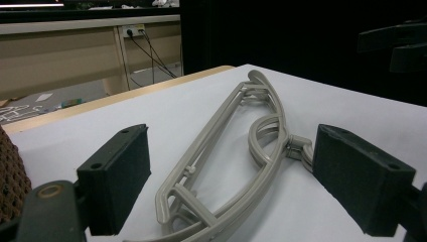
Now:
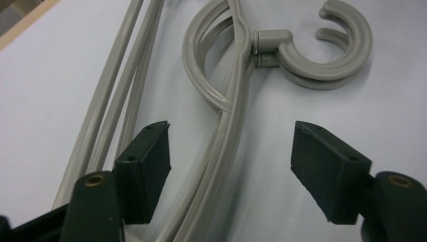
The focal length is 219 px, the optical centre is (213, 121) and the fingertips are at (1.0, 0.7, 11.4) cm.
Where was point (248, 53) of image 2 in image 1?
[285, 144]
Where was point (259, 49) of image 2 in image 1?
[291, 146]
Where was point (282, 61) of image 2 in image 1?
[304, 155]
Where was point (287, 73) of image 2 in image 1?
[305, 164]
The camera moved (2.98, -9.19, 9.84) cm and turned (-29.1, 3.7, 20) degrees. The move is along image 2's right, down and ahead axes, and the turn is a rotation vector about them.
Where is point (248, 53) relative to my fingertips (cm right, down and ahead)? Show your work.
Match in image 1: (285, 144)
Lens distortion: small
With the camera's turn undone = (285, 144) rotated by (29.1, -3.7, -20) degrees = (260, 3)
Shift in y = 3 − 53 = -50 px
Pixels from centre = 3 − 121 = -118 px
Depth = (focal length × move down − pixels from centre × move ahead) ÷ shift = (219 × (-9.19) − (-118) × 9.84) ÷ (-50) = (-2012.61 − (-1161.12)) ÷ (-50) = -851.49 ÷ (-50) = 17.0 cm
Right of the camera = (x − centre x) × depth ÷ focal length = (248 − 213) × 17.0 ÷ 219 = 2.7 cm
Down from the camera = (y − centre y) × depth ÷ focal length = (53 − 121) × 17.0 ÷ 219 = -5.3 cm
Offset = (right, down, depth) − fingertips = (2.7, -5.3, 17.0) − (1.0, 0.7, 11.4) = (1.7, -6.0, 5.6) cm
If I closed now, would that point be between the fingertips? no
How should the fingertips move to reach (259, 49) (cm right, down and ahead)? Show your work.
Match in image 1: (291, 146)
Lens distortion: small
With the camera's turn undone = (291, 146) rotated by (29.1, -3.7, -20) degrees = (266, 3)
Shift in y = 3 − 49 = -46 px
Pixels from centre = 3 − 121 = -118 px
Depth = (focal length × move down − pixels from centre × move ahead) ÷ shift = (219 × (-9.19) − (-118) × 9.84) ÷ (-46) = (-2012.61 − (-1161.12)) ÷ (-46) = -851.49 ÷ (-46) = 18.5 cm
Right of the camera = (x − centre x) × depth ÷ focal length = (259 − 213) × 18.5 ÷ 219 = 3.9 cm
Down from the camera = (y − centre y) × depth ÷ focal length = (49 − 121) × 18.5 ÷ 219 = -6.1 cm
Offset = (right, down, depth) − fingertips = (3.9, -6.1, 18.5) − (1.0, 0.7, 11.4) = (2.9, -6.8, 7.1) cm
If I closed now, would that point be between the fingertips? no
